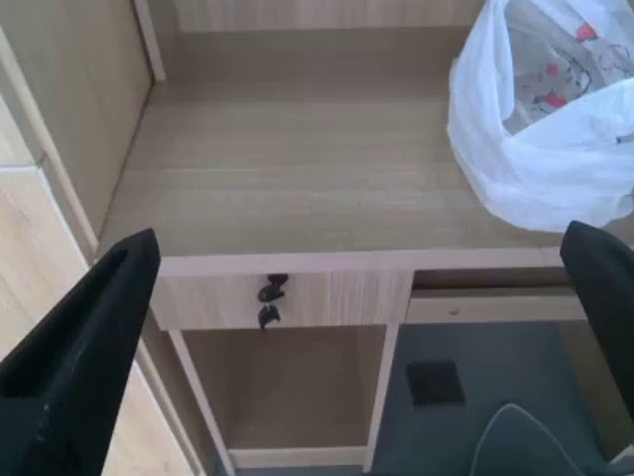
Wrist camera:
Between the surface at (184, 29) and the surface at (407, 106), what's closest to the camera?
The surface at (407, 106).
I'd like the distance from the camera to the surface at (547, 89). Give it in cm.
Roughly 68.8 centimetres.
Distance between the surface at (407, 106) and the surface at (429, 426) please
Give it in cm.
Roughly 69.5 centimetres.
From the camera's point of view, is the surface at (429, 426) or the surface at (609, 19) farther away?
The surface at (429, 426).
Work out how far the surface at (547, 89) is from the surface at (609, 19). Give it in cm.
Roughly 9.9 centimetres.
Depth estimate for the surface at (603, 472), please. Give it in cm.
Roughly 101.1 centimetres.
Could you check if the surface at (274, 472) is closer to the camera than 190 centimetres? Reply YES or NO.
YES.
